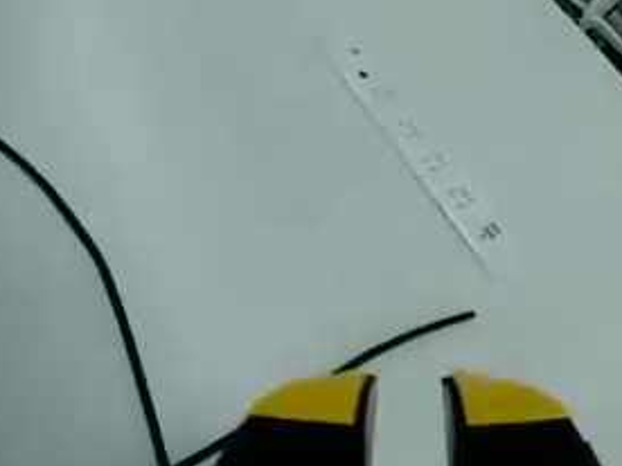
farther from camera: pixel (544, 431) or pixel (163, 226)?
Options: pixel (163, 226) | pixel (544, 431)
pixel (163, 226)
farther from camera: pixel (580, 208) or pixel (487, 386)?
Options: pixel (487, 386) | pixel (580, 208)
pixel (580, 208)
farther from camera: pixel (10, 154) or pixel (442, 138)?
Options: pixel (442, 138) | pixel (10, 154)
pixel (442, 138)
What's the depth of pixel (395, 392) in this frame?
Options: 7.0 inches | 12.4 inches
12.4 inches
